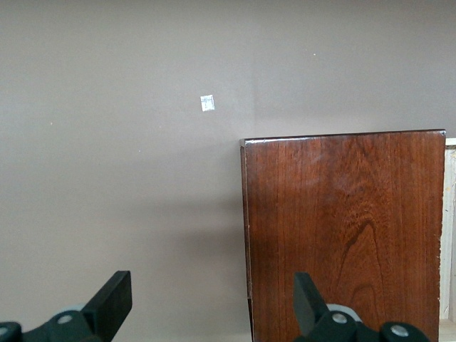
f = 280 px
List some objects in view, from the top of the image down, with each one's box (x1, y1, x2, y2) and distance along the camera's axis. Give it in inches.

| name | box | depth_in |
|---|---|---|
| small white sticker | [200, 95, 214, 112] | 21.4 |
| brown wooden panel | [241, 130, 445, 342] | 14.1 |

